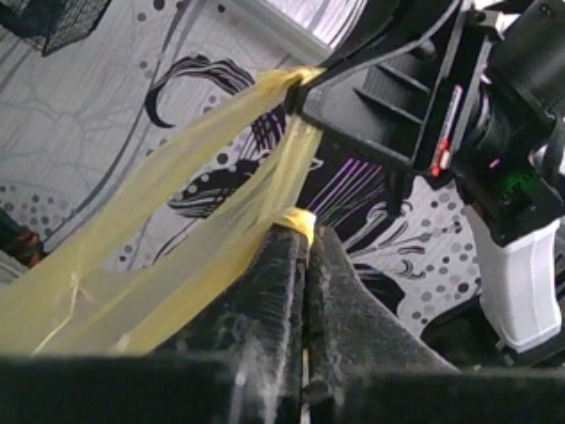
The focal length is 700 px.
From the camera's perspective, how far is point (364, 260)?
944 mm

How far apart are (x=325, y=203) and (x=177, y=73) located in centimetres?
25.4

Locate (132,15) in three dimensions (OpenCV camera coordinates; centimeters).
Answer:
(-18.5, -24.4, 85.1)

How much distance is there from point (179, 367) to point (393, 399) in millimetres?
11

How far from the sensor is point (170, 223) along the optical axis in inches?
37.92

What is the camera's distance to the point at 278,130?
88.7 cm

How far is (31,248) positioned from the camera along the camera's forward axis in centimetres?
96.8

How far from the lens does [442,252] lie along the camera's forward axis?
0.919 meters

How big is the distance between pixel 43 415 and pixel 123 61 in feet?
2.912

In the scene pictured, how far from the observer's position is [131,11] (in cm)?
84.9

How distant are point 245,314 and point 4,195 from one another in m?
0.967

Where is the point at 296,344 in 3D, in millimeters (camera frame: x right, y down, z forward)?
(2, 16, 88)

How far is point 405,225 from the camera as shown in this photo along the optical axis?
913mm

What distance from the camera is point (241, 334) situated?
88 mm

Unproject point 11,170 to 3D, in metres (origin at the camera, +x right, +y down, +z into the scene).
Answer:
(-0.371, -0.059, 0.965)

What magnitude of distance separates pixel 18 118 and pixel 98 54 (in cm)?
15.0

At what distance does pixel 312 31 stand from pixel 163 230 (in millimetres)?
347

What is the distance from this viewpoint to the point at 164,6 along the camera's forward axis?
2.755 feet
